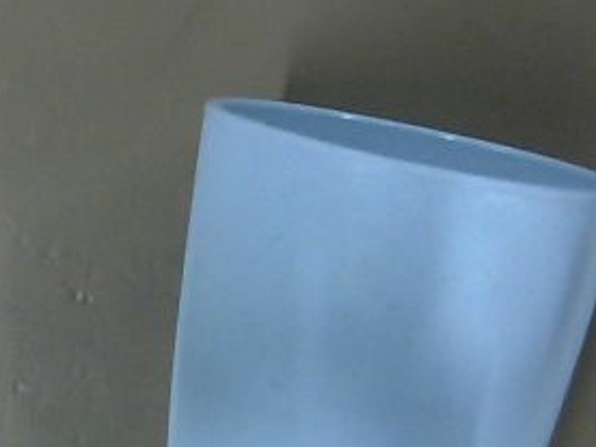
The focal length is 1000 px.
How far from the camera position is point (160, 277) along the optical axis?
22.9 cm

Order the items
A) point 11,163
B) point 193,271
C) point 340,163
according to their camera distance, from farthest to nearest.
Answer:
point 11,163, point 193,271, point 340,163

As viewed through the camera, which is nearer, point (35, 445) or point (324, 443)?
point (324, 443)

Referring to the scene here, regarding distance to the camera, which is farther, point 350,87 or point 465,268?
point 350,87

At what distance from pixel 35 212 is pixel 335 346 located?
3.56 inches

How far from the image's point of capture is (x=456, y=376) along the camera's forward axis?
0.553 feet

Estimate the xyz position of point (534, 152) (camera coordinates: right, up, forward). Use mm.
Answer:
(54, 16, 234)

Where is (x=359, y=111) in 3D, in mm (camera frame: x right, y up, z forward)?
(14, 26, 229)

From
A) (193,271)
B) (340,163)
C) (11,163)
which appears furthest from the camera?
(11,163)

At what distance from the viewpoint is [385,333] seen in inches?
6.50

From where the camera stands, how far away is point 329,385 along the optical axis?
16.8 cm

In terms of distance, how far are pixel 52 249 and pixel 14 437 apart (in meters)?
0.045

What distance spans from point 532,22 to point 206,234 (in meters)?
0.098

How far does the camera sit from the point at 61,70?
22.1 centimetres

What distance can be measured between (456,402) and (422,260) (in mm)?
26

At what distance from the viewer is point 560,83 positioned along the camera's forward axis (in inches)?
9.13

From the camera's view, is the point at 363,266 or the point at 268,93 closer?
the point at 363,266

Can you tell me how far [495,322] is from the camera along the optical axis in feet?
0.551

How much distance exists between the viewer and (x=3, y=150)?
22.2 centimetres

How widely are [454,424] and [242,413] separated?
0.036 meters

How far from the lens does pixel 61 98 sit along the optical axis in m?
0.222

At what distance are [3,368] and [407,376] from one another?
105 millimetres

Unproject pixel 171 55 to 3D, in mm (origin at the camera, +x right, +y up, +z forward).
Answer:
(-28, 38, 223)
